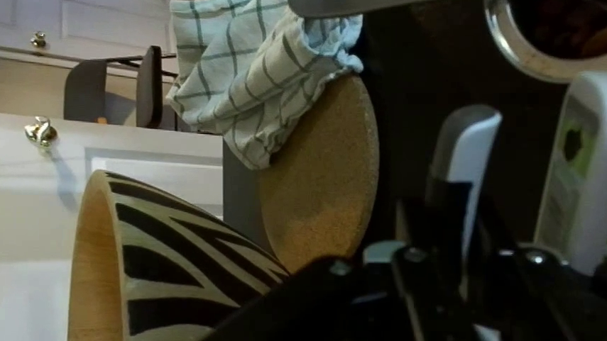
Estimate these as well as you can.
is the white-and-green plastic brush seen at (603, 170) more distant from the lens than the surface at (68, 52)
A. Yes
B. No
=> B
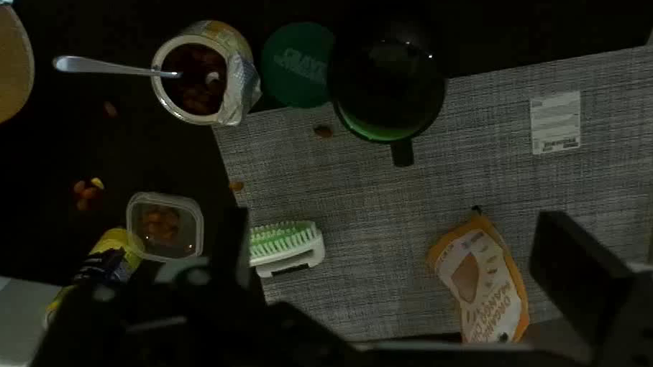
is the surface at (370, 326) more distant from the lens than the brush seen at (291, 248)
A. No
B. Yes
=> B
